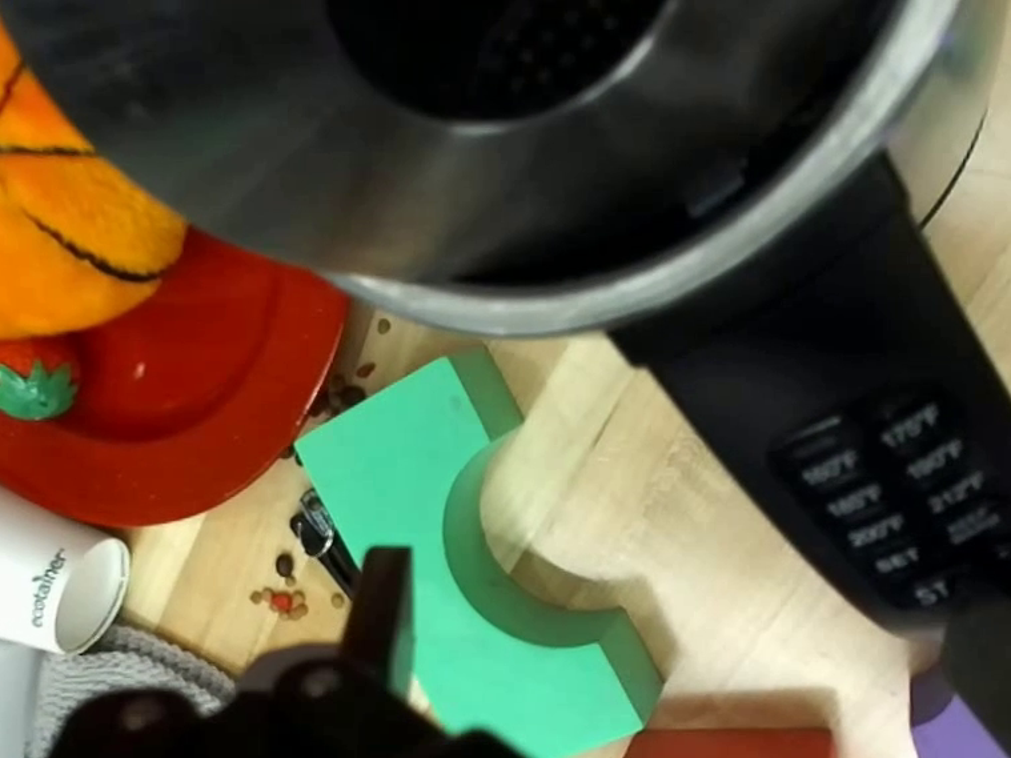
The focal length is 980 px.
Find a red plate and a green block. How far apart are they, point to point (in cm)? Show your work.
Red plate: pixel (211, 360), depth: about 41.6 cm
Green block: pixel (536, 673), depth: about 36.1 cm
Difference across the image: about 18.3 cm
Depth difference = 41.6 - 36.1 = 5.5 cm
Total distance = sqrt(difference across the image^2 + depth difference^2) = sqrt(18.3^2 + 5.5^2) = 19.1 cm
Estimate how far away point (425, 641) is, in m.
0.374
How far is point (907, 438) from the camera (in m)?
0.137
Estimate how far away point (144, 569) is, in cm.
46.2
